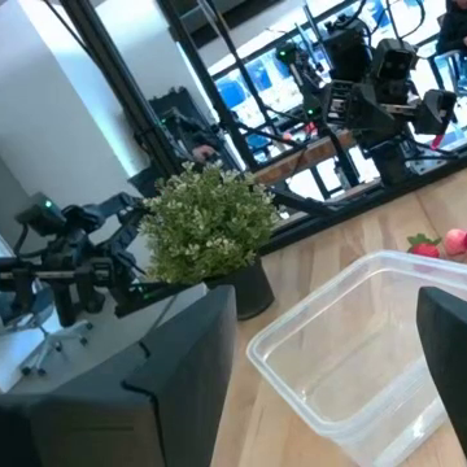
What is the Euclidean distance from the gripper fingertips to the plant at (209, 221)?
41.2 cm

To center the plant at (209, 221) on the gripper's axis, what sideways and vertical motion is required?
11.6 cm to the left and 11.0 cm down

